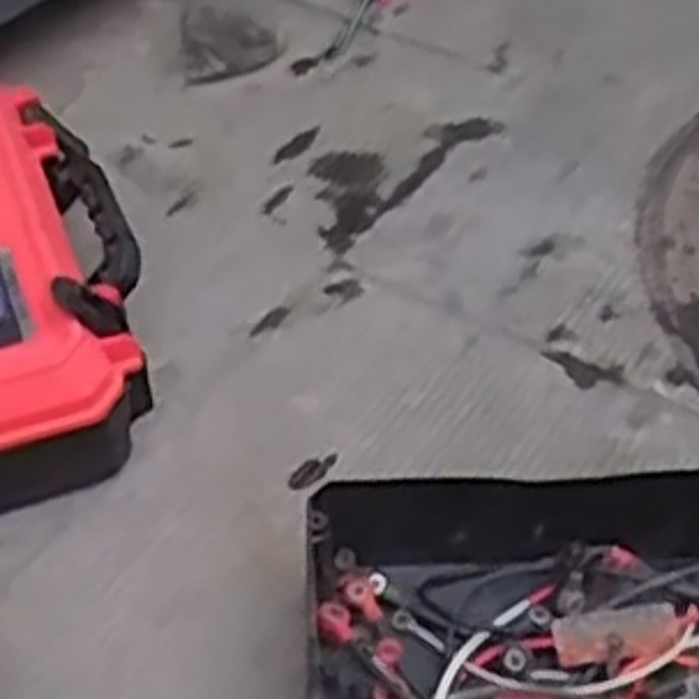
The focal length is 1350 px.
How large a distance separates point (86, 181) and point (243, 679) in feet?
1.290

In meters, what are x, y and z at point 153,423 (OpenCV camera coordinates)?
(-0.131, 0.049, 0.913)

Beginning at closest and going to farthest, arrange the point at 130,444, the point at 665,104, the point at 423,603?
the point at 423,603 → the point at 130,444 → the point at 665,104

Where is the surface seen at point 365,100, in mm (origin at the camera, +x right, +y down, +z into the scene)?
(14, -224, 1203)

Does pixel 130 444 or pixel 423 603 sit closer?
pixel 423 603

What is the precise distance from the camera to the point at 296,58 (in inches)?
48.99

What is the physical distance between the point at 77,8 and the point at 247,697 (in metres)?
0.778

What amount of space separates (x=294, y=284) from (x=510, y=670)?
36.9cm

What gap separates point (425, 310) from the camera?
39.59 inches

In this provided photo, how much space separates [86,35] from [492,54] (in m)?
0.393

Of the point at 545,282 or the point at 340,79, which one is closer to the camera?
the point at 545,282

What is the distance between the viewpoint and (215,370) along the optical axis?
3.145 ft

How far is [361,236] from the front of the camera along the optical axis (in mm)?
1079

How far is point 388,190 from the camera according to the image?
3.641 feet

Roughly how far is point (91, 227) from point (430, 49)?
0.449 m

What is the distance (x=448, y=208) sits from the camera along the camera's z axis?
108.9 cm

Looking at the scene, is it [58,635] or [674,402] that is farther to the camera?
[674,402]

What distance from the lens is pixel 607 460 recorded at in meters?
0.893

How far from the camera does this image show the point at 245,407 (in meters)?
0.937

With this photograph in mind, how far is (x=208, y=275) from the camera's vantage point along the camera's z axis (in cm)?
102.5

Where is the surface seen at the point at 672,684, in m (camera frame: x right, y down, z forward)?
(0.175, 0.180, 0.742)

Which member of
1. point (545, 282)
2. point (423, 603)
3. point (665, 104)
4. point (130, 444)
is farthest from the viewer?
point (665, 104)

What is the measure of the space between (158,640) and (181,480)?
0.370 ft
